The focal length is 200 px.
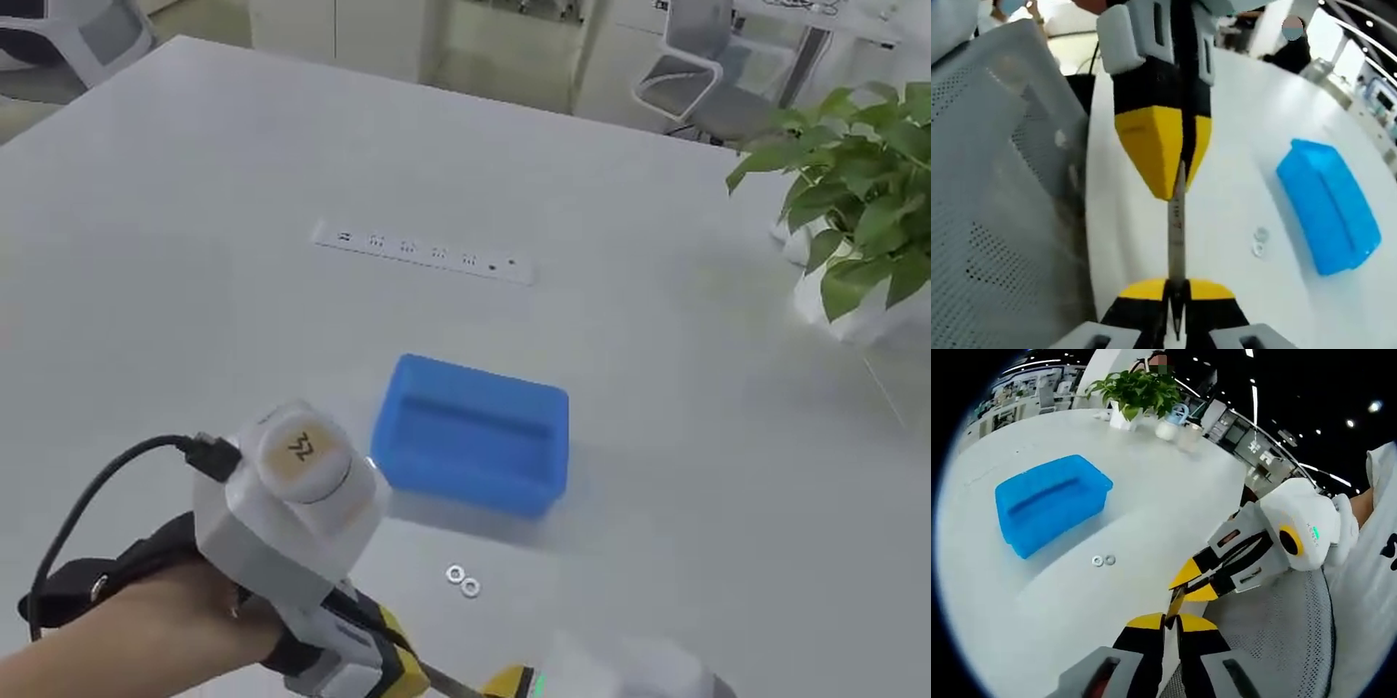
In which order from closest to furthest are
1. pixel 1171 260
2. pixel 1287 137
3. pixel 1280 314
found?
pixel 1171 260 → pixel 1280 314 → pixel 1287 137

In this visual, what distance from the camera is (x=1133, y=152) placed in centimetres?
9.2

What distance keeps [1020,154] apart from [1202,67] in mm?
153

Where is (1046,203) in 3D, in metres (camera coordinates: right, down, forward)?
(-0.105, 0.025, 0.154)

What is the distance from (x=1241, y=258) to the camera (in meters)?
0.160

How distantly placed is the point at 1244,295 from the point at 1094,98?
0.317m

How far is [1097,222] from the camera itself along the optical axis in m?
0.161

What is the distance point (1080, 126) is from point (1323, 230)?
1.032ft

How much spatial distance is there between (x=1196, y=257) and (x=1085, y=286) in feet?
0.317

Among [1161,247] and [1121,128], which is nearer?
[1121,128]

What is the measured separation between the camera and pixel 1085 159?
0.735ft

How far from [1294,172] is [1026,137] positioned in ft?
0.959

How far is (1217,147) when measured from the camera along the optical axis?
0.248 meters

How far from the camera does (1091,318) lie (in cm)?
11.8

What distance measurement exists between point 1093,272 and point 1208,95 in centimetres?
15.2

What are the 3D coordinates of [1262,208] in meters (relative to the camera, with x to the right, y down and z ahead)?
(0.110, 0.038, 0.199)

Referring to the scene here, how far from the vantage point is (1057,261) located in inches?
5.26

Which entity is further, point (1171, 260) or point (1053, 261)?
point (1053, 261)

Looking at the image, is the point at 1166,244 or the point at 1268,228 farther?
the point at 1268,228

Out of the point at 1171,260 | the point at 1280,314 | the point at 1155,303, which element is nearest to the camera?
the point at 1155,303

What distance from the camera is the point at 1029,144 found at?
0.481 feet

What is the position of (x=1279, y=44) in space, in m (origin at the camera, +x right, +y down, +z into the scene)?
(1.846, -2.183, 2.309)

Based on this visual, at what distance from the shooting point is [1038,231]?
0.134 meters
